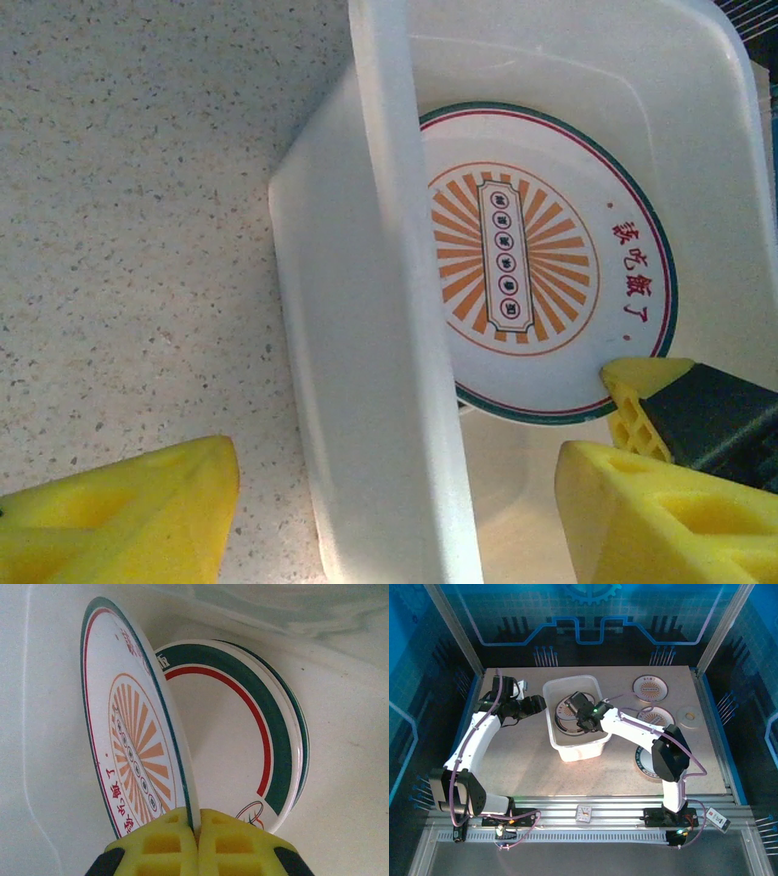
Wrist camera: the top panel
In which lateral direction, left or right, does the sunburst plate near (535, 262) sit relative to the gripper? Tell me briefly. Should be right.
Distance from the jaw tips to the sunburst plate near (535, 262) along the approach axis? Tell me briefly. 173 millimeters ahead.
